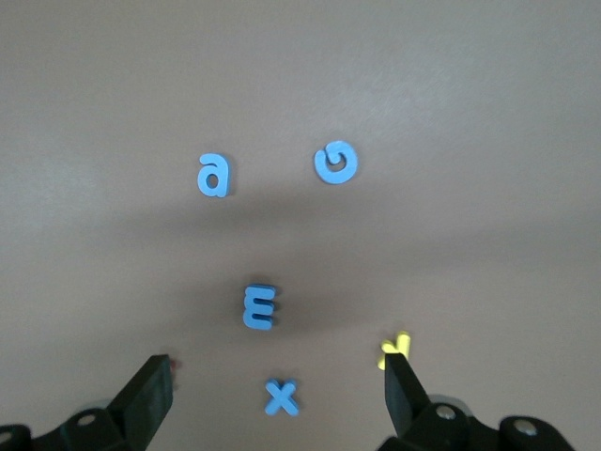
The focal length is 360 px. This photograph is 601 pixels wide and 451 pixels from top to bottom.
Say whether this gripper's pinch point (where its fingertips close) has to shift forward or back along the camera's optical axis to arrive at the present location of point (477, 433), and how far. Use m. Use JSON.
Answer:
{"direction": "back", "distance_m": 0.063}

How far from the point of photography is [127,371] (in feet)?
1.088

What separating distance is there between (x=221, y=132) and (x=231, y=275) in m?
0.117

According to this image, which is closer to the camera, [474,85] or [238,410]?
[474,85]

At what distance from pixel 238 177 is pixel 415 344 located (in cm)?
20.5

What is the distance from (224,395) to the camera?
0.332 m

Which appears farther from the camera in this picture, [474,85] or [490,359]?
[490,359]

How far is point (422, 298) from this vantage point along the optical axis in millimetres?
301

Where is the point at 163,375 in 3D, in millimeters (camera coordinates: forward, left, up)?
(142, 55, -58)

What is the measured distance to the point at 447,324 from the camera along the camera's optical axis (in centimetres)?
30.3

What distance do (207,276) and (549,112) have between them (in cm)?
29.5

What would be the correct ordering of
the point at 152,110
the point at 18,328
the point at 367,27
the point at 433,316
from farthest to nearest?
the point at 18,328 > the point at 433,316 > the point at 152,110 > the point at 367,27

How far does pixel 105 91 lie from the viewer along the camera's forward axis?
11.04 inches

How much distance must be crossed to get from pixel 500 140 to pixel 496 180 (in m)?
0.030

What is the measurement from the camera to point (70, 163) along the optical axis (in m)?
0.294

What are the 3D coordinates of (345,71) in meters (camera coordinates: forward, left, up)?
(0.267, -0.031, 0.114)

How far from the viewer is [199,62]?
27.2 centimetres

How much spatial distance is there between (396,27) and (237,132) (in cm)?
13.9

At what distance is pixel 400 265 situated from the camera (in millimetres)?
296

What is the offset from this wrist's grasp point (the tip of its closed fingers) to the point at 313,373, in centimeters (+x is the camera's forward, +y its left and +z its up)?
(15.8, -2.0, -7.0)

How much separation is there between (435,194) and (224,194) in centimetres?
16.4

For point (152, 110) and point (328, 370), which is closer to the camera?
point (152, 110)

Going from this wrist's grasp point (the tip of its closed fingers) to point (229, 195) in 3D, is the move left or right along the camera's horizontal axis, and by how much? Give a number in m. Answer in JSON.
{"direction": "left", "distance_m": 0.048}

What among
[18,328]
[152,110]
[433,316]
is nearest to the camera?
[152,110]

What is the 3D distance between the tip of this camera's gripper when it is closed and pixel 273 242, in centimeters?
14.3

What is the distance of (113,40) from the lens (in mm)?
272

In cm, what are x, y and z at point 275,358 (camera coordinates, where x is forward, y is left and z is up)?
(32.1, 2.4, -11.6)
